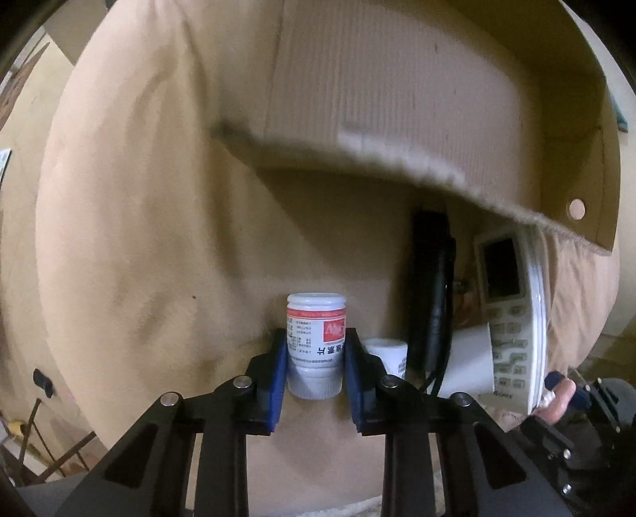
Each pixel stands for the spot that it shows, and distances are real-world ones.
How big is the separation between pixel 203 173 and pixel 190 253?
0.127 ft

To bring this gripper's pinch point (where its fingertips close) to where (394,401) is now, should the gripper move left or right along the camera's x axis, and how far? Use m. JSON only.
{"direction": "right", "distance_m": 0.026}

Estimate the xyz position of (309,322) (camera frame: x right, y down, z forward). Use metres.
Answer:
(-0.002, 0.021, 0.096)

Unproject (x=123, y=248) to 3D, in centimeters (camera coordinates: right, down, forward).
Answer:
(-9.7, -1.1, 9.6)

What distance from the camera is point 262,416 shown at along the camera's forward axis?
6.5 cm

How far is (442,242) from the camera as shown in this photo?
116mm

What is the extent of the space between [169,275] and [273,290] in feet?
0.169

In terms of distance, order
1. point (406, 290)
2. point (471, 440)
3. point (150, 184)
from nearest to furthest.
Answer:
1. point (471, 440)
2. point (150, 184)
3. point (406, 290)

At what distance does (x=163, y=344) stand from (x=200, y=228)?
6.1 centimetres

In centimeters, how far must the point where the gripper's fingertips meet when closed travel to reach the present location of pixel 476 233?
12.2

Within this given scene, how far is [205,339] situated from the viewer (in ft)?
0.351

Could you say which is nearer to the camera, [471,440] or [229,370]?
[471,440]

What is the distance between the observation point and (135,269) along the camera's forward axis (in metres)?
0.098

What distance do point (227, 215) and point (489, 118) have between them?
19.0 cm

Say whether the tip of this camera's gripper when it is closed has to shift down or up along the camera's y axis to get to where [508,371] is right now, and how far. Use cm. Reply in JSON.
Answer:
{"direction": "down", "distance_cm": 2.7}

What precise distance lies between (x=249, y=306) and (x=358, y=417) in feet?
0.227

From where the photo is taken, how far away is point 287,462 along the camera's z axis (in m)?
0.118

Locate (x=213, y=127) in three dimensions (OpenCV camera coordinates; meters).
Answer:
(-0.052, -0.073, 0.102)

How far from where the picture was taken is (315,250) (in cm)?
11.6

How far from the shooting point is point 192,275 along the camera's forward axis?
0.342 ft

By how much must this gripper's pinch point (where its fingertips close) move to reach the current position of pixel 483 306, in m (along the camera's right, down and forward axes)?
(0.110, -0.011, 0.001)

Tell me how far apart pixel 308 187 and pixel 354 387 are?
0.090 m

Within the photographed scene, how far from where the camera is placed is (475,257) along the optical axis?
5.33 inches

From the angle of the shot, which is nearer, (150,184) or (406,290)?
(150,184)

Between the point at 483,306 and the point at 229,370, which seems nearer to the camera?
the point at 229,370

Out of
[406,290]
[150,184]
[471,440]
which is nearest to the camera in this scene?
[471,440]

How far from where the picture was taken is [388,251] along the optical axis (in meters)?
0.125
